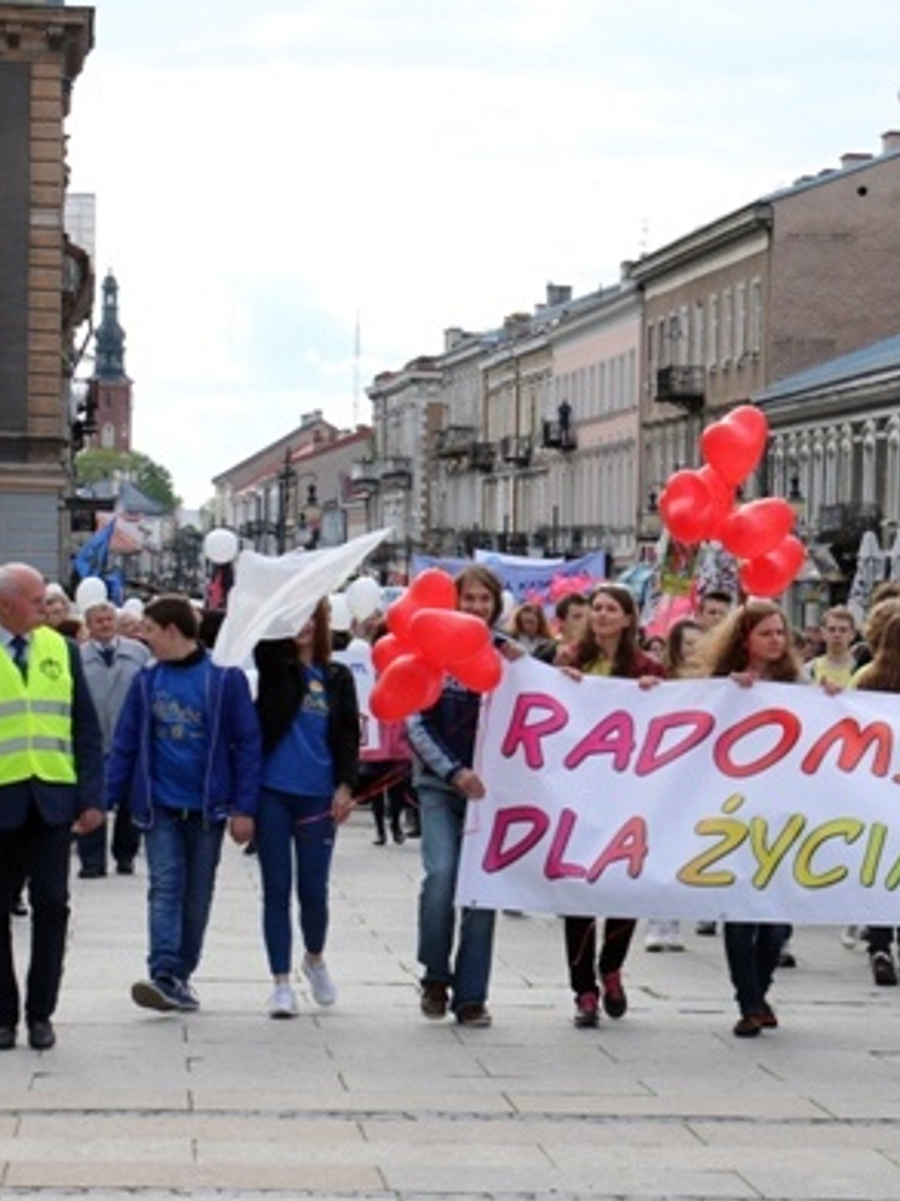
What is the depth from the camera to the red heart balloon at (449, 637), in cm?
1306.2
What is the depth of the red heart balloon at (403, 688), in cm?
1305.5
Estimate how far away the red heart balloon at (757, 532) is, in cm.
1614.1
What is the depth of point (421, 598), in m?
13.320
